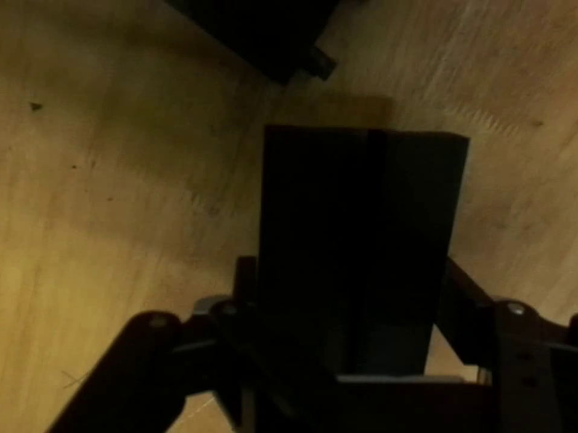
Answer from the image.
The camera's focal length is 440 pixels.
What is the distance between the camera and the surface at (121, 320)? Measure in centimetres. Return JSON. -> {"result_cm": 21.5}
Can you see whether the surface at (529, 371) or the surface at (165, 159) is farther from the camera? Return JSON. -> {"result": "surface at (165, 159)"}
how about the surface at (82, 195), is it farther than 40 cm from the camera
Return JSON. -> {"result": false}
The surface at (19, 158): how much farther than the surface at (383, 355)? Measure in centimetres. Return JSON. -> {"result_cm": 2.5}
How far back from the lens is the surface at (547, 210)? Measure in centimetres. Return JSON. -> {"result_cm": 21.2}
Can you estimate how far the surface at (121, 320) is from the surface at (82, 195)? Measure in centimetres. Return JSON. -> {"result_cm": 6.7}
